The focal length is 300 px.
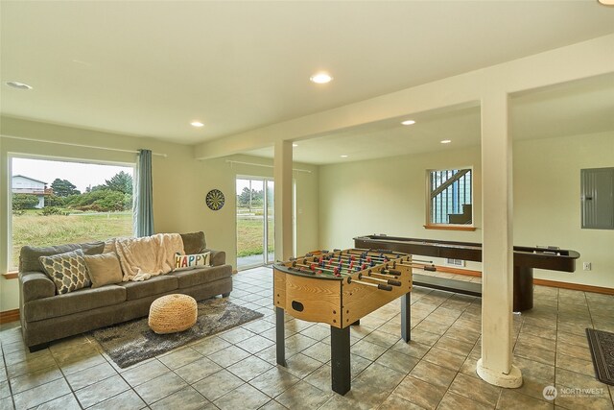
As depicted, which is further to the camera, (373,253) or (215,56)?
(373,253)

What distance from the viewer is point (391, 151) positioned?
5.75m

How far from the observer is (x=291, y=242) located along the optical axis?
3.87 metres

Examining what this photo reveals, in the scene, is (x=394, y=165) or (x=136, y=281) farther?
(x=394, y=165)

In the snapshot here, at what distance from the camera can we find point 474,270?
5426 millimetres

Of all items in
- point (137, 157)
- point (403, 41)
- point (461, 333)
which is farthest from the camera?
point (137, 157)

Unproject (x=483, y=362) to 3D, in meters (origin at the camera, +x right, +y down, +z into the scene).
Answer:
(1.38, 1.23, 2.32)

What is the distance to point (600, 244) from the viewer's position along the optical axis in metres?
4.39

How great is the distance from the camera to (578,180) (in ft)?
14.8

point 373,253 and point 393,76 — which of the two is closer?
point 393,76

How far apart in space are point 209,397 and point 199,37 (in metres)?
2.42

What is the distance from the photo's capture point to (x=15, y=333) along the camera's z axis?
315 cm

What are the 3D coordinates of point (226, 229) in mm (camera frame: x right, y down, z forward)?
(-1564, 468, 5762)

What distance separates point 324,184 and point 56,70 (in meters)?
6.00

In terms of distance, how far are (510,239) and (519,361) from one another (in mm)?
1170

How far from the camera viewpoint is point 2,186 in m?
3.49

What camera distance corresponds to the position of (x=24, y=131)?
3590 millimetres

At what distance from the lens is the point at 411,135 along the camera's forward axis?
4.48m

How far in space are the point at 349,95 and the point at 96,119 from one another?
10.1 ft

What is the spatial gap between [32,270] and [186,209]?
2262 mm

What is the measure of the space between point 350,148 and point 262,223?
2.51 metres

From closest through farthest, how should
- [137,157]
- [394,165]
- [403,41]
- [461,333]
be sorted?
[403,41] < [461,333] < [137,157] < [394,165]

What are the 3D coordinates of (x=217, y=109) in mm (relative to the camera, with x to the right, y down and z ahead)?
(-1003, -1062, 3301)
